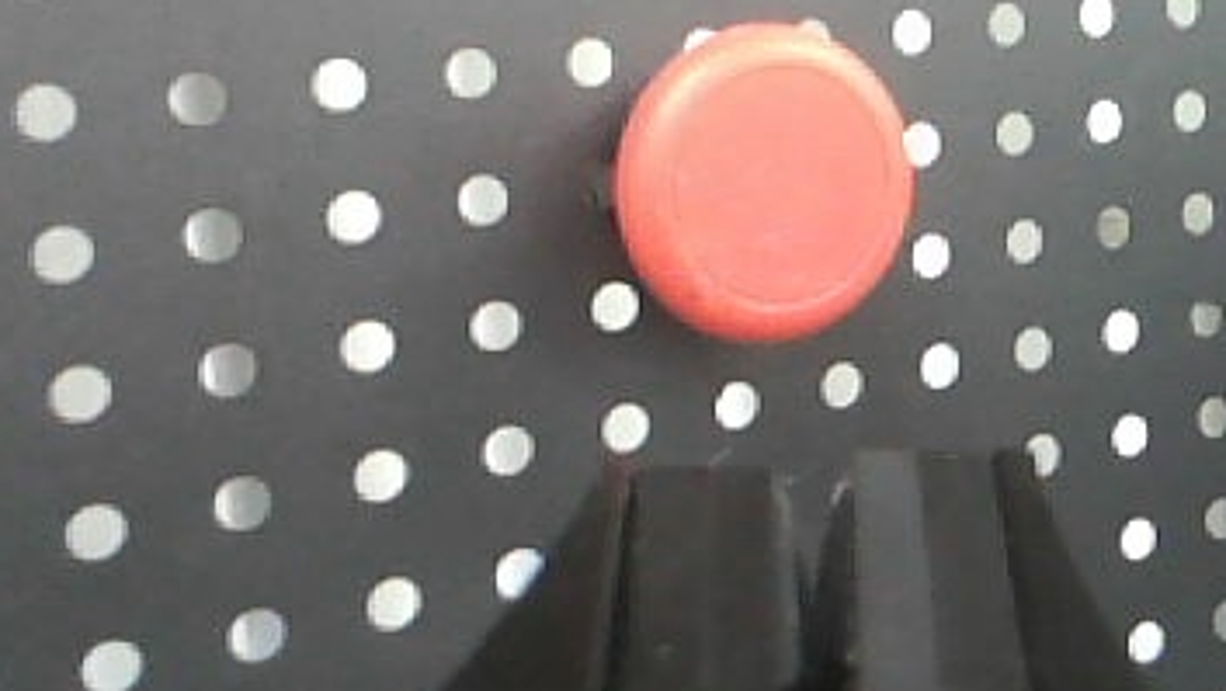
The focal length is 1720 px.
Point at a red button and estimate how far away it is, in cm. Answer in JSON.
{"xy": [765, 189], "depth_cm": 21.5}
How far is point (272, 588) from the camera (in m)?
0.209
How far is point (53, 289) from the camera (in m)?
0.197
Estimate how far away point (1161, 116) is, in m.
0.263
